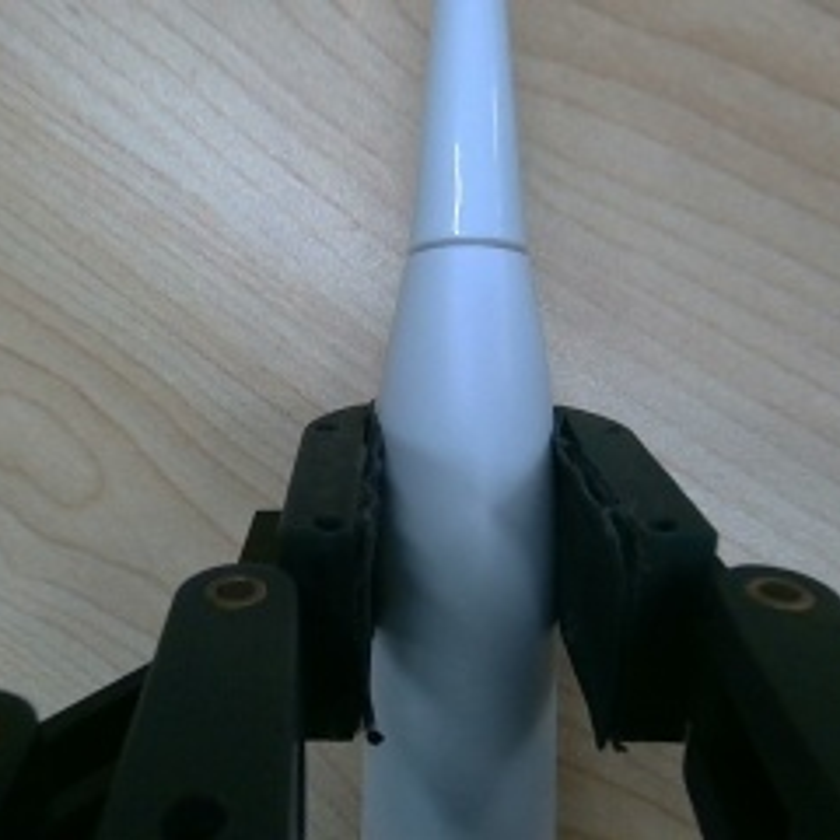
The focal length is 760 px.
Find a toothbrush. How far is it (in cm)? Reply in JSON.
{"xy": [460, 435], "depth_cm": 8.8}
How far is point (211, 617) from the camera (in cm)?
6.7
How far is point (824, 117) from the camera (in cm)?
11.7
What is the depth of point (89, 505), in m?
0.119
